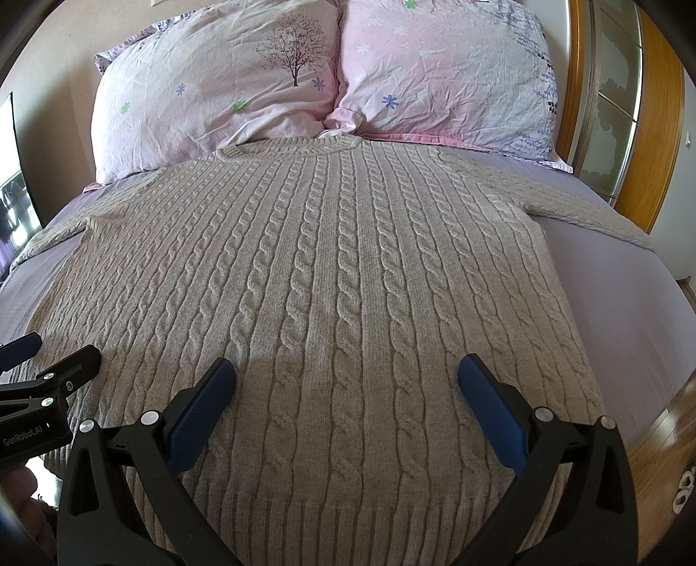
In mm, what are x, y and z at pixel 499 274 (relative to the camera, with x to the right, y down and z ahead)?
(97, -6, 152)

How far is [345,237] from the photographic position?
18.1 cm

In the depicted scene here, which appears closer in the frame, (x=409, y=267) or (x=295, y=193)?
(x=409, y=267)

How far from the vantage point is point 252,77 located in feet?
1.003

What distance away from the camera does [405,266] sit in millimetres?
159

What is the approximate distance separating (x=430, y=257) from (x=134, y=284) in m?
0.211

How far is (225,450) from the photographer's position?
0.279 feet

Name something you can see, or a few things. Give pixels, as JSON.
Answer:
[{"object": "wooden headboard", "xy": [653, 131]}]

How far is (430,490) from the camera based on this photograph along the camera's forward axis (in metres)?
0.075

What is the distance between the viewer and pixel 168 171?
1.063ft

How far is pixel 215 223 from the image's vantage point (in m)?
0.201

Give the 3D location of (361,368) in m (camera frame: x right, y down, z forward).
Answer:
(0.006, 0.037, 0.112)

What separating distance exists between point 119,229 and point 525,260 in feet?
1.247

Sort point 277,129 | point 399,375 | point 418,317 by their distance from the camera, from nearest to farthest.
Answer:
point 399,375 → point 418,317 → point 277,129

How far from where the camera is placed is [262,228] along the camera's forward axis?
19.2 centimetres

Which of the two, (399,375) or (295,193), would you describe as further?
(295,193)

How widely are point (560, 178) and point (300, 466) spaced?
55.3cm

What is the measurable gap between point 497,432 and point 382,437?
0.145 feet
